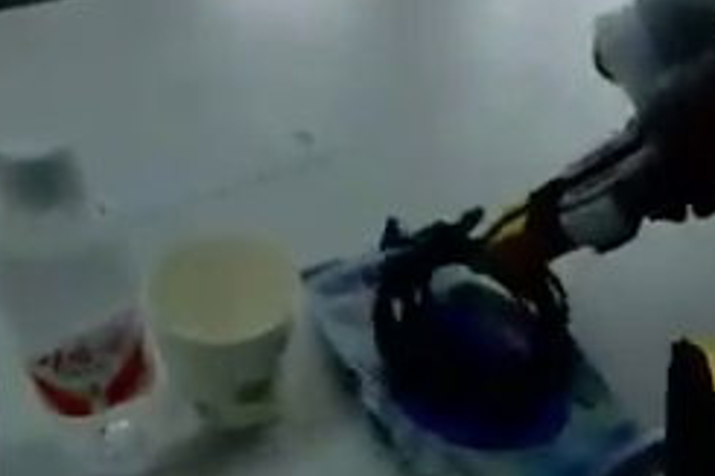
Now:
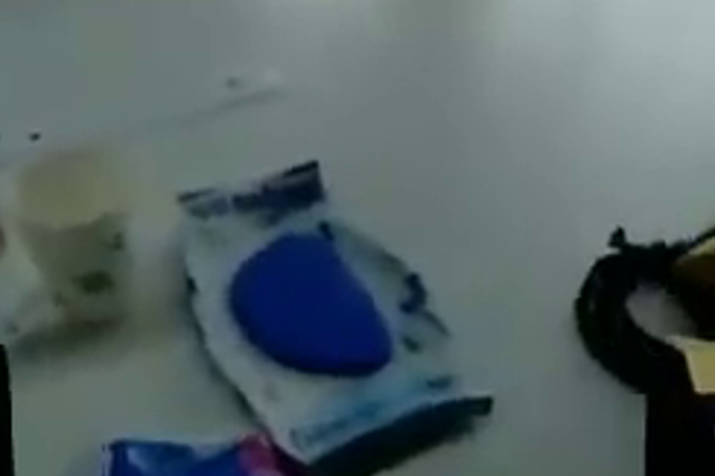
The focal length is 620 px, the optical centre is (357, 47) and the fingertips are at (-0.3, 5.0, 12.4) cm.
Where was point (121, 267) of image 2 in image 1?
[279, 369]
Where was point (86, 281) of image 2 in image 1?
[243, 391]
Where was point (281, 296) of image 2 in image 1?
[448, 374]
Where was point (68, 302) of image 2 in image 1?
[214, 411]
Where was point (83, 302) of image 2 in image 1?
[234, 411]
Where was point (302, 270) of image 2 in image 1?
[459, 343]
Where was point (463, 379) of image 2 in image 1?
[641, 424]
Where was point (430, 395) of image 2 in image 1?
[624, 447]
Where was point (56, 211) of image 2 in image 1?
[212, 322]
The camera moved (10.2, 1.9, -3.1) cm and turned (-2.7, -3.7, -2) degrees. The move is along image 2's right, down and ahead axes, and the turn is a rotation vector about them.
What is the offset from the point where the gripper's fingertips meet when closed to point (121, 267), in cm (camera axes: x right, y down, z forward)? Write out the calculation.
Match in image 1: (279, 369)
Lens distortion: too large to triangulate
Estimated depth: about 30.2 cm
Right of the camera: about -12.7 cm
Down from the camera: about 11.9 cm
Offset = (right, down, depth) - fingertips = (-12.7, 11.9, 30.2) - (-0.3, 5.0, 12.4) = (-12.4, 6.9, 17.8) cm
Between the fingers? no
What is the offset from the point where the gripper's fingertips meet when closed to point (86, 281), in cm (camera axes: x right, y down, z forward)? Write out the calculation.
Match in image 1: (243, 391)
Lens distortion: too large to triangulate
Estimated depth: about 29.0 cm
Right of the camera: about -14.4 cm
Down from the camera: about 12.5 cm
Offset = (right, down, depth) - fingertips = (-14.4, 12.5, 29.0) - (-0.3, 5.0, 12.4) = (-14.1, 7.5, 16.6) cm
Between the fingers? no
